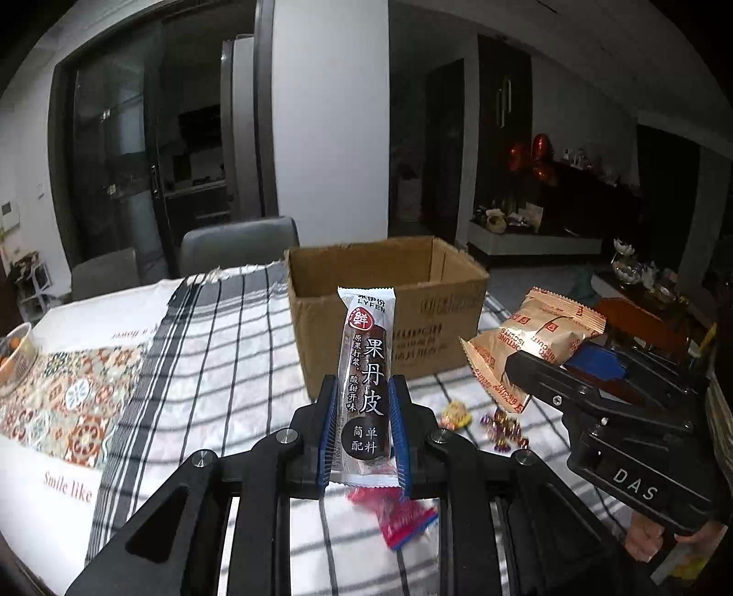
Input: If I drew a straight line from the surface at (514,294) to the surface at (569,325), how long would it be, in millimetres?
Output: 2213 mm
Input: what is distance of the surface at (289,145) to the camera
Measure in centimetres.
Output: 119.3 cm
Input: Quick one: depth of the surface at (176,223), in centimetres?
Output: 281.8 cm
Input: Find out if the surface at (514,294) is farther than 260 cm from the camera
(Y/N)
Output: N
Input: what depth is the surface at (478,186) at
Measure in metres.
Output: 2.285 m
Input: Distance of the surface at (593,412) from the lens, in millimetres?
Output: 79 mm
